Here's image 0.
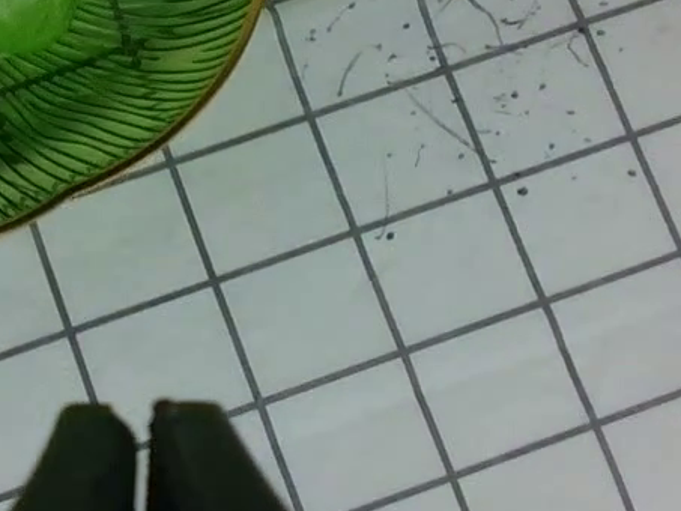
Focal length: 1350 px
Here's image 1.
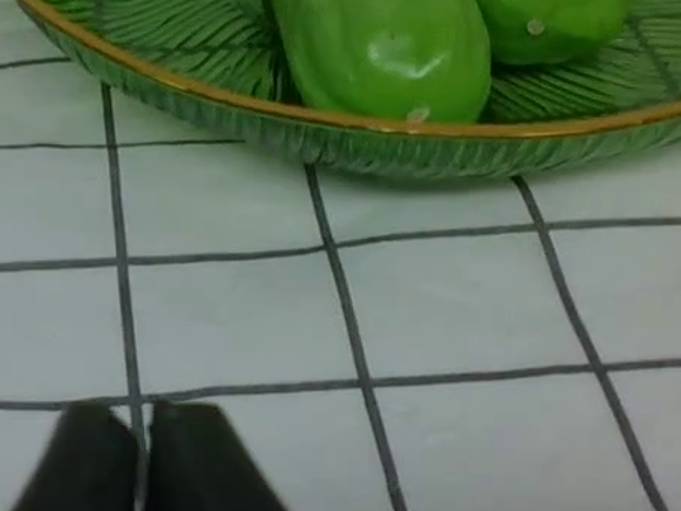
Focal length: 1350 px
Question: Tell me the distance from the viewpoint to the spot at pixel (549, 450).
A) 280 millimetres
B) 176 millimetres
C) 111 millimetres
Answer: A) 280 millimetres

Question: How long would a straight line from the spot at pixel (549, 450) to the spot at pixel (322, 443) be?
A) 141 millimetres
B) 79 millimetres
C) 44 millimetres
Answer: C) 44 millimetres

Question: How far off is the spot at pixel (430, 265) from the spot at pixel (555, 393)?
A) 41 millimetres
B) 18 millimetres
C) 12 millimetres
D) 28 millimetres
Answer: A) 41 millimetres

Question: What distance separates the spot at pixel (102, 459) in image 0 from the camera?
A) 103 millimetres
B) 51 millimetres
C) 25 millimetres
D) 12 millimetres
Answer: A) 103 millimetres

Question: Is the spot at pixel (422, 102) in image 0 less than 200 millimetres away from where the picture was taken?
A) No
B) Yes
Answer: A) No

